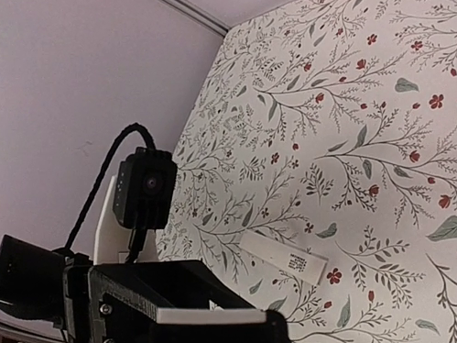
What does the label at pixel 303,265 measure across, in inches? Use a full sentence.

Measured across, the label at pixel 303,265 comes to 1.1 in.

